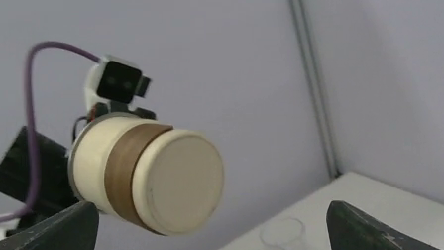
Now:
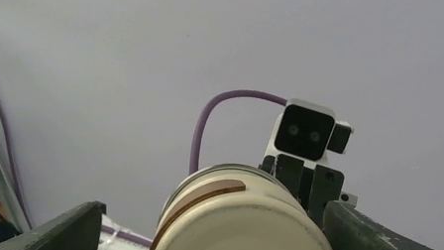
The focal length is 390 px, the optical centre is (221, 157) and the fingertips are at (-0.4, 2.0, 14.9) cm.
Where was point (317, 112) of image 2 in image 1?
[129, 67]
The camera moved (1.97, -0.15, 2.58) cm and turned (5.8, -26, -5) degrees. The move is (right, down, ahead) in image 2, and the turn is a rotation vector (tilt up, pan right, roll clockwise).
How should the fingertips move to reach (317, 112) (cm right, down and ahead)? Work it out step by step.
Same point in image 1: (129, 67)
Lens distortion: small
With the camera's turn undone = (129, 67) rotated by (-5.8, 26, 5) degrees = (315, 109)
Shift in y = 109 - 112 = -3 px, too small to triangulate
Depth by eye ≈ 30.9 cm
Right of the camera = (x - centre x) · depth / focal length = (317 - 221) · 30.9 / 390 = 7.6 cm
Down from the camera = (y - centre y) · depth / focal length = (112 - 157) · 30.9 / 390 = -3.6 cm
Offset = (right, down, depth) - fingertips = (7.6, -3.6, 30.9) - (-0.4, 2.0, 14.9) = (8.0, -5.6, 16.0) cm
Between the fingers? no
